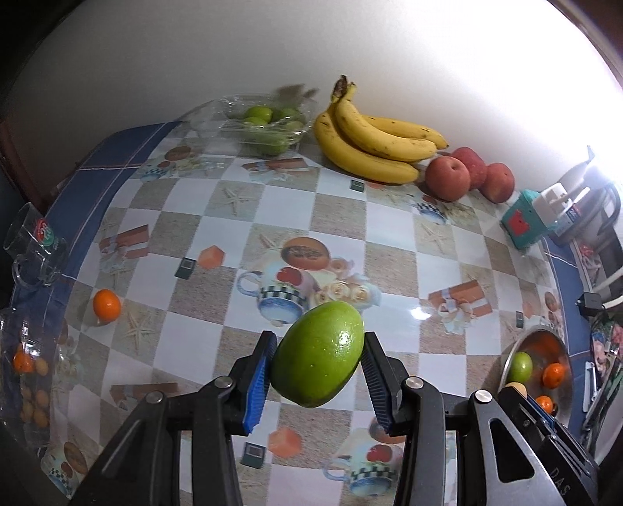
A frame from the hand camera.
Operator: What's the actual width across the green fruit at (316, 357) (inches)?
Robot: 1.3 inches
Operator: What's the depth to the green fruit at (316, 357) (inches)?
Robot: 3.6 inches
